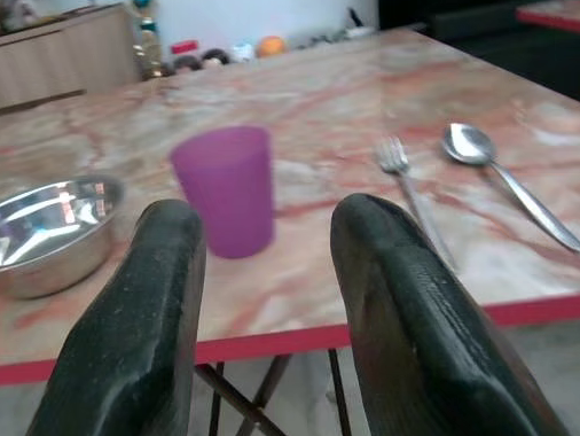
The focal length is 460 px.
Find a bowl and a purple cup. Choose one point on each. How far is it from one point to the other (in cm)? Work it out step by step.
Bowl: at (39, 241), depth ≈ 39.8 cm
Purple cup: at (240, 183), depth ≈ 30.9 cm
Difference across the image ≈ 17.9 cm
Depth difference = 39.8 - 30.9 = 8.9 cm
Distance = √(difference across the image² + depth difference²) = √(17.9² + 8.9²) = 20.0 cm
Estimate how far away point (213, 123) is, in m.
0.67
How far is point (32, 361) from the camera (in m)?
0.29
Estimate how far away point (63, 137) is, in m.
0.78
